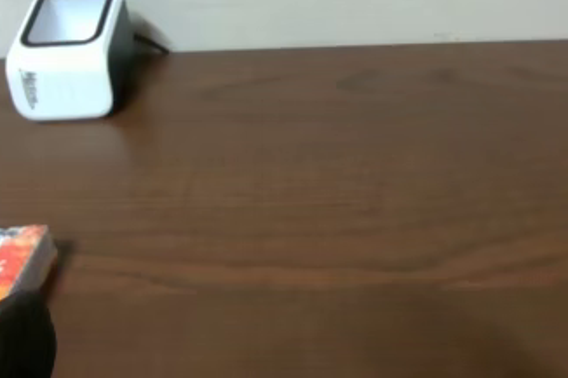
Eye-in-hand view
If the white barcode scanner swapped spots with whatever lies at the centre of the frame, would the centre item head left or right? Left
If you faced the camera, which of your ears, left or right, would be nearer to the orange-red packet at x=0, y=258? Right
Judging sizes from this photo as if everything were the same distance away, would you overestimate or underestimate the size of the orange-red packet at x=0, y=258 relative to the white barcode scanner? Overestimate
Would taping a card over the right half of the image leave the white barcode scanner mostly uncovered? Yes
